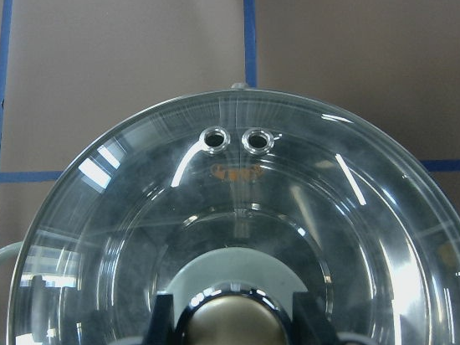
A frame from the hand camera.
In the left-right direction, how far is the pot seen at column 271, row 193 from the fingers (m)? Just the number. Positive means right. +0.028
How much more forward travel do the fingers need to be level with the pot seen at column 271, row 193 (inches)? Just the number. 3.0
